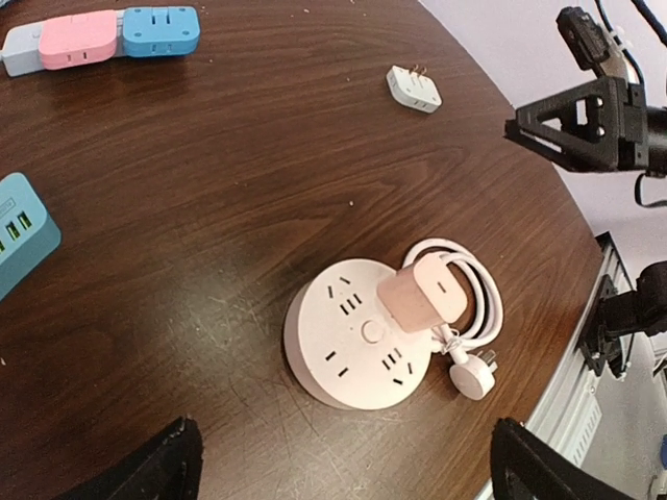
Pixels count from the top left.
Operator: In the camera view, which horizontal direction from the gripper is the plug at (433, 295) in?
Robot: Right.
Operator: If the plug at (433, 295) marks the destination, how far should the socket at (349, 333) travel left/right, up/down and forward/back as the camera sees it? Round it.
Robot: Right by 0.05 m, up by 0.03 m, back by 0.01 m.
